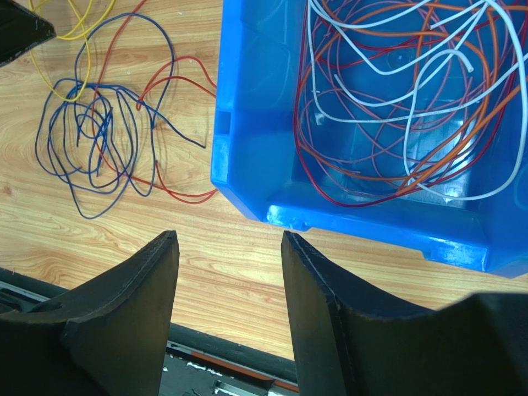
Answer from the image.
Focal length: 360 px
how much distance between gripper fingers and the blue plastic bin at 501,235
(Unit: millimetres)
Answer: 137 millimetres.
